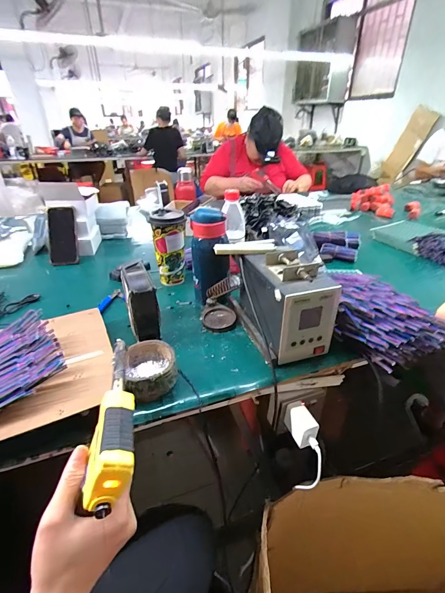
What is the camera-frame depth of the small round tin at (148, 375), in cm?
46.3
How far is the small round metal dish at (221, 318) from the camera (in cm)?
60.7
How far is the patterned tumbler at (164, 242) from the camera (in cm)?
71.7
